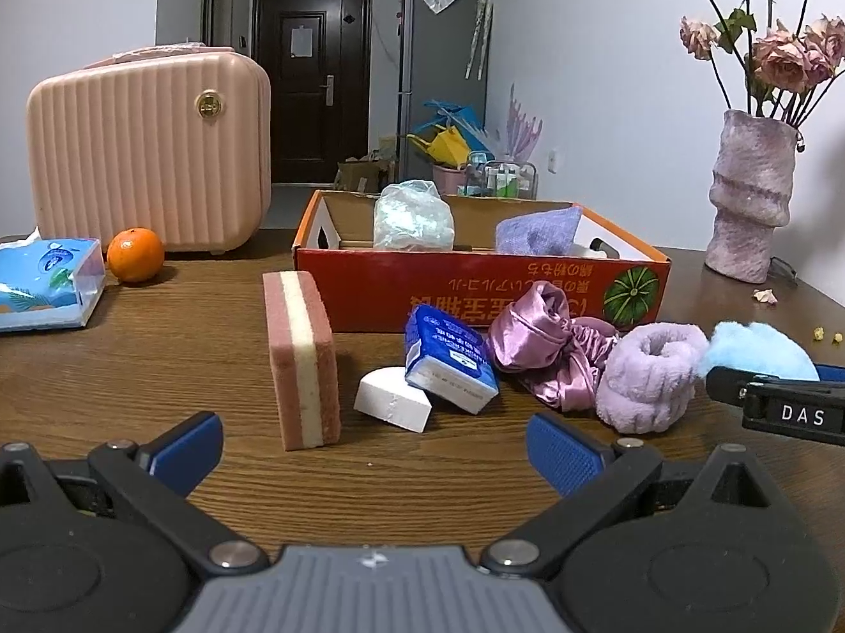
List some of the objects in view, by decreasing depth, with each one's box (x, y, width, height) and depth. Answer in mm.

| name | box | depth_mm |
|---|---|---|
| pink textured vase | [705, 110, 93, 173] | 490 |
| pink suitcase | [27, 45, 244, 208] | 470 |
| orange fruit | [106, 228, 59, 55] | 444 |
| red cardboard box | [293, 191, 377, 141] | 366 |
| crumpled clear plastic bag | [373, 180, 81, 71] | 346 |
| purple satin scrunchie | [489, 281, 127, 131] | 311 |
| blue tissue pack | [405, 304, 94, 110] | 275 |
| white eraser | [354, 366, 77, 67] | 272 |
| fluffy lavender scrunchie | [596, 323, 112, 111] | 245 |
| pink striped sponge | [263, 271, 77, 180] | 229 |

